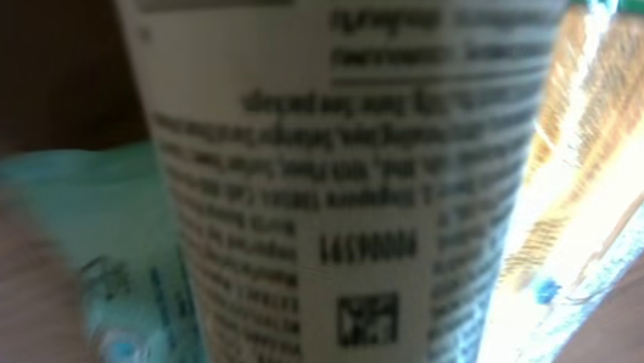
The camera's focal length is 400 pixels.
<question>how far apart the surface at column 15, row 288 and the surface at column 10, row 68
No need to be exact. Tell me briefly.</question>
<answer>Estimated: 7cm.</answer>
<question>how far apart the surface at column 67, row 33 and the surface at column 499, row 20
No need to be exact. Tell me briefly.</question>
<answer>Estimated: 8cm.</answer>
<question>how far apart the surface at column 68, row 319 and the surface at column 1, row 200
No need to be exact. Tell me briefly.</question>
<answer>Estimated: 5cm.</answer>
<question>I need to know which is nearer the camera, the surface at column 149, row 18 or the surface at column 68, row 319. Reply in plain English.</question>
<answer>The surface at column 149, row 18, by the look of it.</answer>
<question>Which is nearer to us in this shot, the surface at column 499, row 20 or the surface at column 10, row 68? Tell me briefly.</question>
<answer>the surface at column 499, row 20</answer>
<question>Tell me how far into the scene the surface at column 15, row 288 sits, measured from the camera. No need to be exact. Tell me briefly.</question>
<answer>11cm, roughly.</answer>
